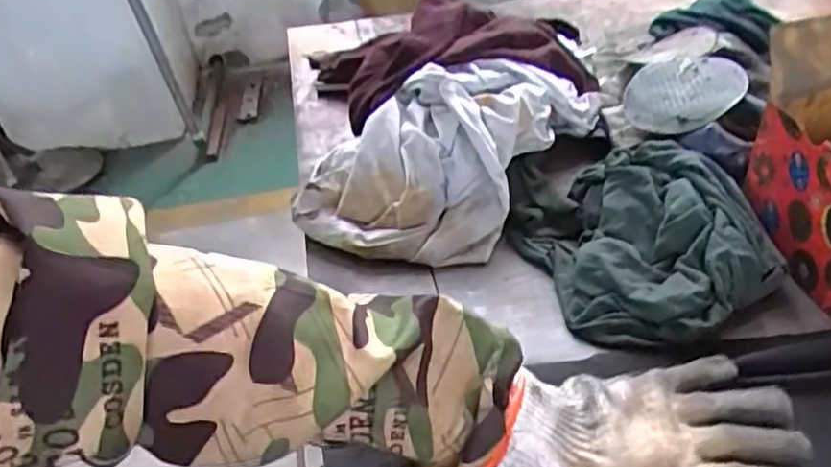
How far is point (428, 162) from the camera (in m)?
0.58
